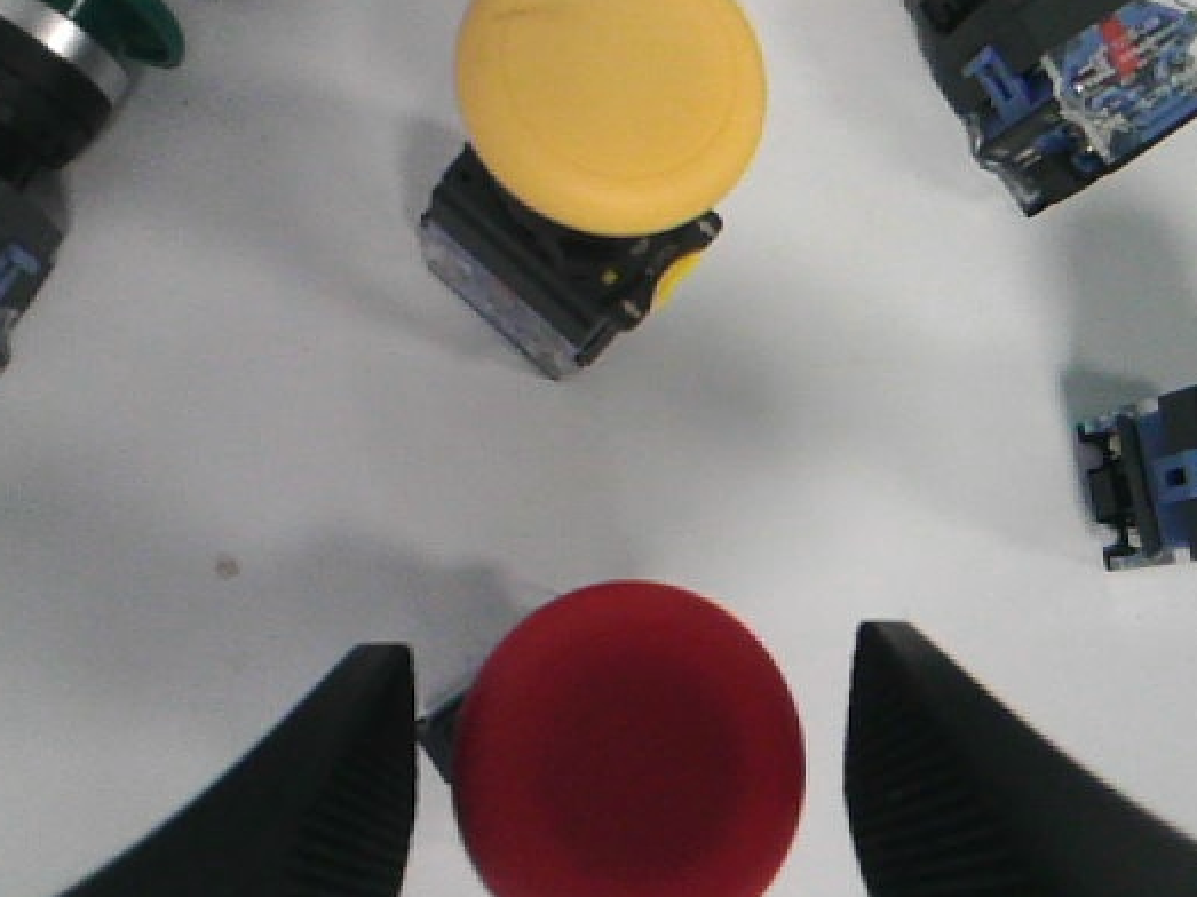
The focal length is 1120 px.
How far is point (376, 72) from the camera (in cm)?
21.3
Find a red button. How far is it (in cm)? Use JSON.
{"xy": [630, 770], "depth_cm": 12.2}
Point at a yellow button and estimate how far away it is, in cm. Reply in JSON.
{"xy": [609, 81], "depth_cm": 13.7}
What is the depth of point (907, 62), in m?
0.23
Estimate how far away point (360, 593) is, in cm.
19.4
